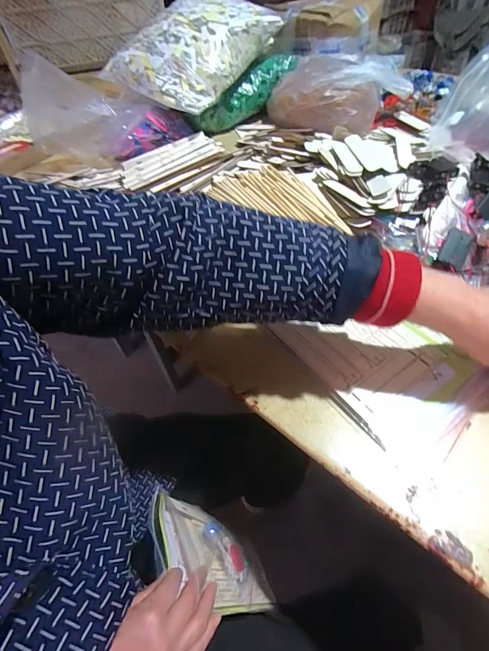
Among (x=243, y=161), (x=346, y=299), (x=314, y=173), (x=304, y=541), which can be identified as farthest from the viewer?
(x=304, y=541)

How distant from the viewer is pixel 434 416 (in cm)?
32.9

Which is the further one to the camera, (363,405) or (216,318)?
(363,405)

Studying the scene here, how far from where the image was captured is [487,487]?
29.2 centimetres

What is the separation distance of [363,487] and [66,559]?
238 millimetres

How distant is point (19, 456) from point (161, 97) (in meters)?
0.740

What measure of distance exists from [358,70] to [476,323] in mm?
702

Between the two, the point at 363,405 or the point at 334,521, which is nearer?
the point at 363,405

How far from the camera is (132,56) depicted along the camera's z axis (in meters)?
0.692

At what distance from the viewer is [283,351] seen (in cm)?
38.9

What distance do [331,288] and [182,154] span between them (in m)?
0.562

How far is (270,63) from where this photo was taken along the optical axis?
0.790m

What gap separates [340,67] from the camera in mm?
734

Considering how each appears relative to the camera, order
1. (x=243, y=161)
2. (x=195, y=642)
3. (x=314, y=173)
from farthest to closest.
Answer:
(x=243, y=161)
(x=314, y=173)
(x=195, y=642)

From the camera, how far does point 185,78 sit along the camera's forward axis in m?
0.684

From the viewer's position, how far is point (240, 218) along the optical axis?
272mm

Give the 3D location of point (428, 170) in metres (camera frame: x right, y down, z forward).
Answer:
(0.291, -0.246, 0.522)

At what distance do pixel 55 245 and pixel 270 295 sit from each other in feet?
0.525

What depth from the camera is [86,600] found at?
211 millimetres

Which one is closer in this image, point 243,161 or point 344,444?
point 344,444

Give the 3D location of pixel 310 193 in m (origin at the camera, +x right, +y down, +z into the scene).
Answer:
(0.112, -0.225, 0.562)

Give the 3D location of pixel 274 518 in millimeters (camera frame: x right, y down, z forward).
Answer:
(81, 517, 882)

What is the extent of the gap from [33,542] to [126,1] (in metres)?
1.667
